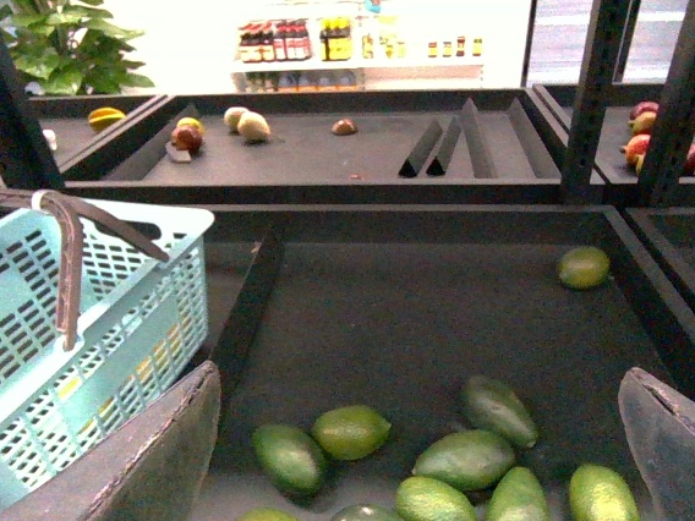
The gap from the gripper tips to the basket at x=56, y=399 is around 16.9 inches.
